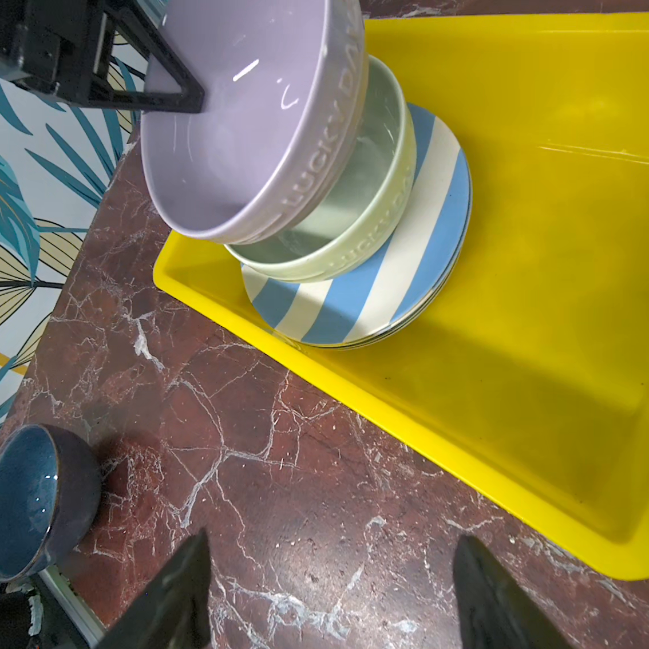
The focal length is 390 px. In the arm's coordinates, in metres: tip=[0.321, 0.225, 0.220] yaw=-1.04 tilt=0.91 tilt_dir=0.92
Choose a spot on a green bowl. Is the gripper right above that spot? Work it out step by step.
Green bowl: pixel (359, 235)
Where the gripper would land: (453, 508)
Gap right in the image ≈ -0.022 m
Gap up in the image ≈ 0.148 m
Image right, in the arm's axes = (cos(yaw), sin(yaw)) = (cos(-1.04), sin(-1.04)) = (0.506, -0.862)
Image up, in the arm's axes = (-sin(yaw), cos(yaw)) = (0.862, 0.506)
Move = gap right × image right + gap up × image up = -0.022 × (0.506, -0.862) + 0.148 × (0.862, 0.506) = (0.116, 0.094) m
Target = tip + move = (0.321, 0.225) + (0.116, 0.094) = (0.437, 0.319) m
Length of the move = √(0.116² + 0.094²) = 0.149 m
Lined up (within 0.02 m)? 0.149 ≥ 0.02, so no
